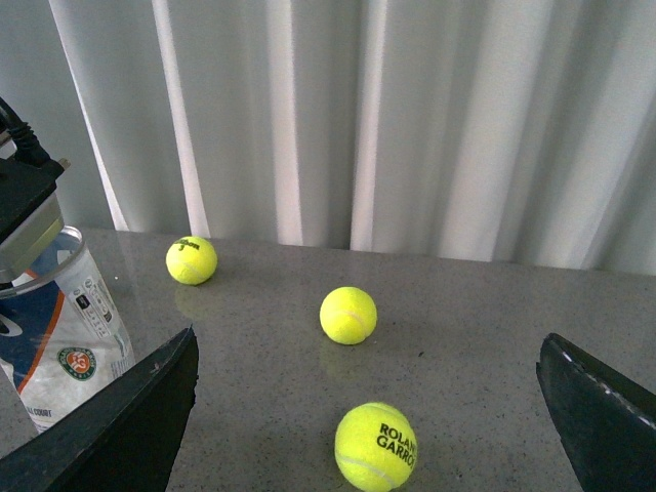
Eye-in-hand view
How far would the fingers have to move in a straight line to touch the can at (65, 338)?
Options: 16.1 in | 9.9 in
9.9 in

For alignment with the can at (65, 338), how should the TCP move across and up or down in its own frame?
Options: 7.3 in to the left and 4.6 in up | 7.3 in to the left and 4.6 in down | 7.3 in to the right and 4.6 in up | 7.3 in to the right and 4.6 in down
7.3 in to the left and 4.6 in down

